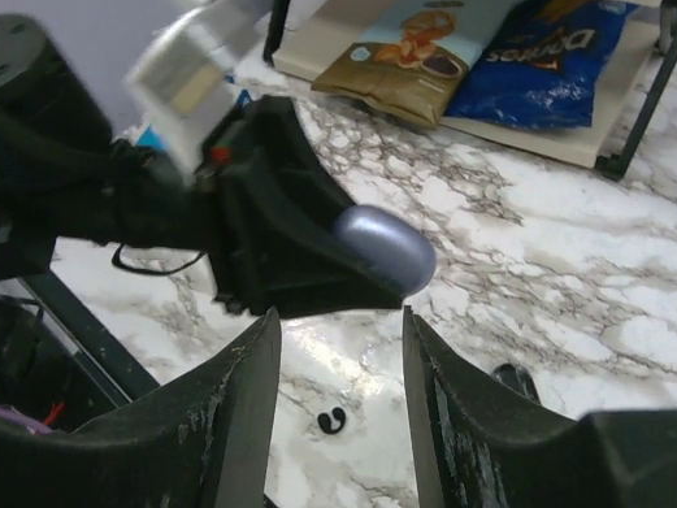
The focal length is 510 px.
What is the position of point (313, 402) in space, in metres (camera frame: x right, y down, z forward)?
(-0.024, 0.144, 0.495)

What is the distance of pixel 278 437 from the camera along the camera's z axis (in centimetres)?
48.4

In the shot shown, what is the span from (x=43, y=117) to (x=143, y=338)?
15.07 inches

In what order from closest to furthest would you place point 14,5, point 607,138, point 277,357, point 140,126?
1. point 277,357
2. point 607,138
3. point 14,5
4. point 140,126

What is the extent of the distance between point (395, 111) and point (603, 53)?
231 mm

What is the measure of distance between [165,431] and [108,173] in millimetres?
214

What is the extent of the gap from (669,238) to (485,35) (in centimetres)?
31.6

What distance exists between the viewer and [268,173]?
240 mm

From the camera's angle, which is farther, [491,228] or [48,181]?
[491,228]

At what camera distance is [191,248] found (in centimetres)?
27.9

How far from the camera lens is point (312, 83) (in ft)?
2.223

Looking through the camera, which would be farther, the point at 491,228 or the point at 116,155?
the point at 491,228

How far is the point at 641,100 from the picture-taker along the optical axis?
0.596 metres

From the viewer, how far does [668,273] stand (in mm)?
488

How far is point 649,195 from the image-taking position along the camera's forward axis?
53.6cm

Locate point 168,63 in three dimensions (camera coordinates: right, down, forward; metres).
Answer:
(-0.066, -0.074, 0.200)

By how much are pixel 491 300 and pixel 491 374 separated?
0.276ft

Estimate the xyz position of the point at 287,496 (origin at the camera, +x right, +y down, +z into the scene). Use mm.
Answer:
(-45, 218, 455)

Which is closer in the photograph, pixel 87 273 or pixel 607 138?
pixel 607 138

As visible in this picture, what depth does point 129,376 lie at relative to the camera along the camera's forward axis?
553 mm

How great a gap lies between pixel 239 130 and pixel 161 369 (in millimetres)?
378

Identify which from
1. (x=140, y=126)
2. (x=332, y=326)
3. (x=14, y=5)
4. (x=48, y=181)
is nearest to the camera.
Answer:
(x=48, y=181)

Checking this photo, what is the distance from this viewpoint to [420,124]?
1.966ft
